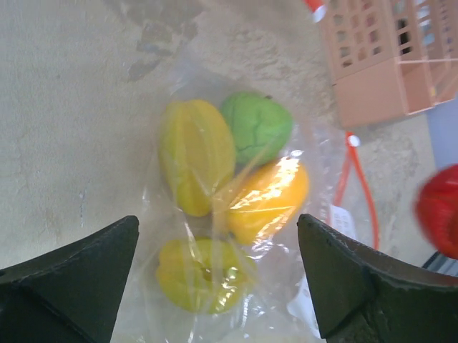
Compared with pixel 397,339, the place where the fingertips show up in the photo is higher.
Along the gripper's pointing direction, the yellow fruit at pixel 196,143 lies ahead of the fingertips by 75 millimeters.
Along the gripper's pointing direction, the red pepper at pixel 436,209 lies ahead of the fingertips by 13 millimeters.
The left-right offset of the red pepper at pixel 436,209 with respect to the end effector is 131 millimeters right.
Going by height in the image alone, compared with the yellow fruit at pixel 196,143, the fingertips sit lower.
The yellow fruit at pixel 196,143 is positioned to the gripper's left.
